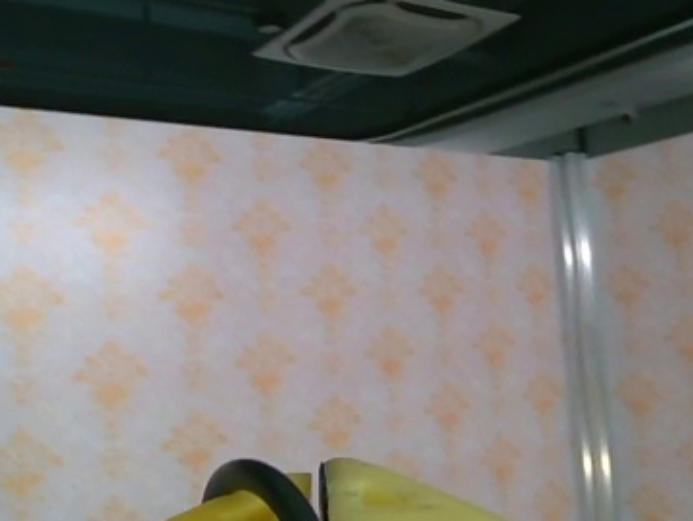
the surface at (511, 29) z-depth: 383.5 centimetres.
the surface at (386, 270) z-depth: 77.7 centimetres.
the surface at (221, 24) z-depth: 367.4 centimetres.
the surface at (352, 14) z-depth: 323.5 centimetres.
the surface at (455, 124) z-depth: 463.4 centimetres.
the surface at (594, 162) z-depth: 91.1 centimetres.
